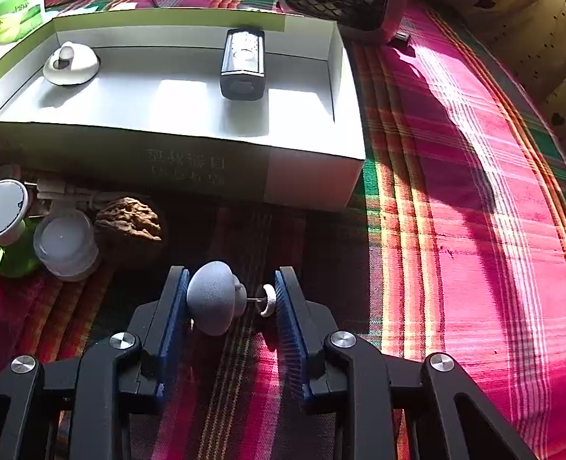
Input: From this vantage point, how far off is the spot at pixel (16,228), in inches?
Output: Roughly 3.8 in.
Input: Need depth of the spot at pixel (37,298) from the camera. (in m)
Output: Roughly 0.112 m.
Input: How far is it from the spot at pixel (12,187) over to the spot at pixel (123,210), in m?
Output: Roughly 0.053 m.
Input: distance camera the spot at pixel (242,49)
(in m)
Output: Roughly 0.189 m.
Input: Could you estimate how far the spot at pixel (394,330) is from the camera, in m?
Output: Roughly 0.129 m.
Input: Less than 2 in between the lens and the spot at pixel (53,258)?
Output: No.
